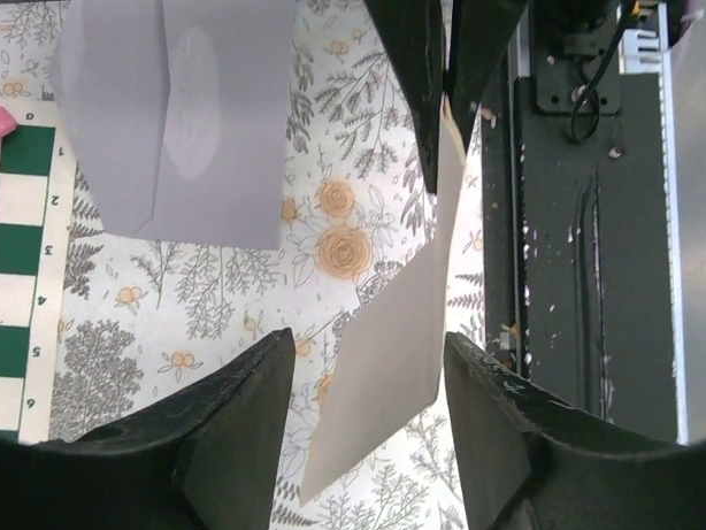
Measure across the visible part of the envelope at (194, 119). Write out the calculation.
Physical size ≈ 15.6 cm
Opposite edges: (61, 112), (284, 125)
Apparent size = √((284 − 61)² + (125 − 112)²) = 223 px
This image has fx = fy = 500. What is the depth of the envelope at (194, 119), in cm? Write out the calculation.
Depth = focal length × physical size ÷ apparent size = 500 × 15.6 ÷ 223 = 35.0 cm
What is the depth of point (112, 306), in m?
0.361
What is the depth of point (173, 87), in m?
0.343
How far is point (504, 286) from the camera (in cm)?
39.5
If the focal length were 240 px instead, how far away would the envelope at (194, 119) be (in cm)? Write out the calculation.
Depth = focal length × physical size ÷ apparent size = 240 × 15.6 ÷ 223 = 16.8 cm
